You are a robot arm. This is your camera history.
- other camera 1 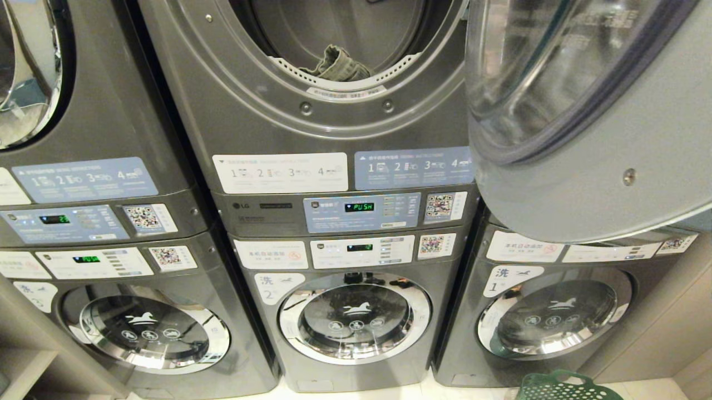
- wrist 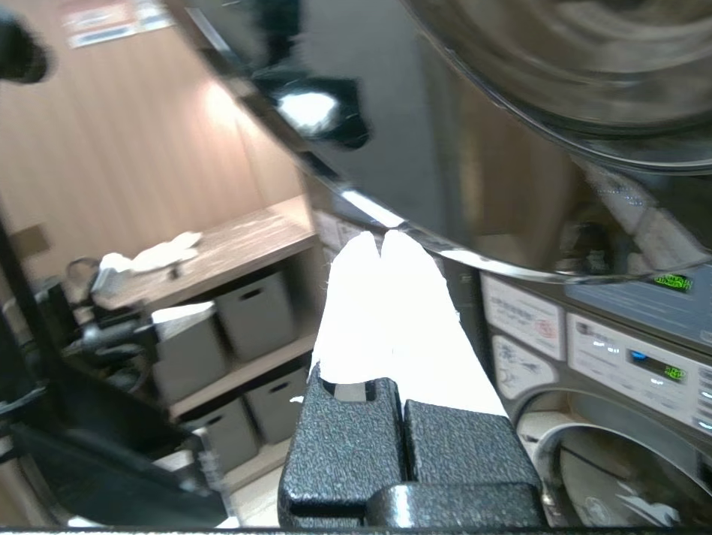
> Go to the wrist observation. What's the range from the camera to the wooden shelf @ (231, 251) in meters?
1.72
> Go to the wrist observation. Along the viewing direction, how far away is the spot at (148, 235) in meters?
2.02
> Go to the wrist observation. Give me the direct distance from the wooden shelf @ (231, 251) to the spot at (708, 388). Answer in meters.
1.43
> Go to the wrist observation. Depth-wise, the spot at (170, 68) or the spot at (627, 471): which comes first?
spot at (627, 471)
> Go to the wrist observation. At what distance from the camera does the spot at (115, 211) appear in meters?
1.91
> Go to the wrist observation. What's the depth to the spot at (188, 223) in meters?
2.09
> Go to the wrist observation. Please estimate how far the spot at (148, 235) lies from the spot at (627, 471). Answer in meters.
1.85
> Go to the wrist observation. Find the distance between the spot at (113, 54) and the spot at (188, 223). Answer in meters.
0.70
